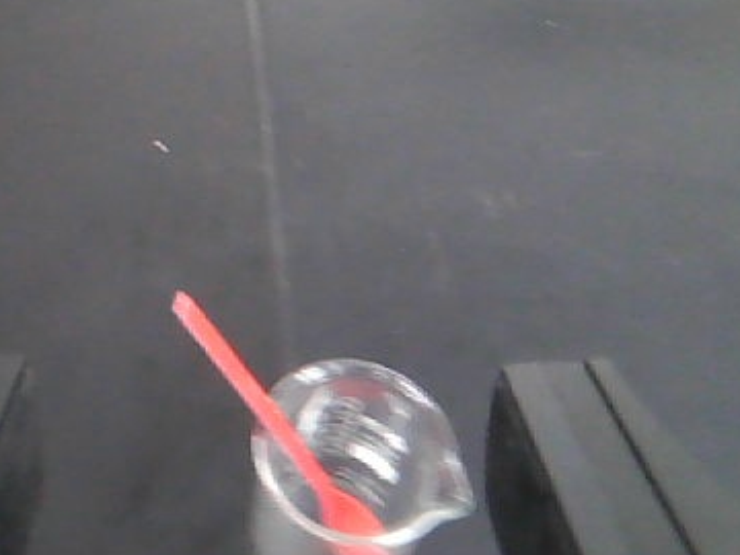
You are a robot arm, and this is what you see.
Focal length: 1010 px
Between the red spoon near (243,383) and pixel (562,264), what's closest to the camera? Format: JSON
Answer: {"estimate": "red spoon near (243,383)"}
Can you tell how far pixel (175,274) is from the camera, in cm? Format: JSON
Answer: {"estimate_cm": 42}
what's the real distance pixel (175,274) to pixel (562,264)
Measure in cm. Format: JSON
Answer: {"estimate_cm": 17}
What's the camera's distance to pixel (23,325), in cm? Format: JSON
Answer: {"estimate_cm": 40}
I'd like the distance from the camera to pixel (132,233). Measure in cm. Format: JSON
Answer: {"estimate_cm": 43}
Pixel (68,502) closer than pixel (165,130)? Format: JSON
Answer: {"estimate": true}
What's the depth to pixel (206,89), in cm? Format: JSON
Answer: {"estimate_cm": 49}
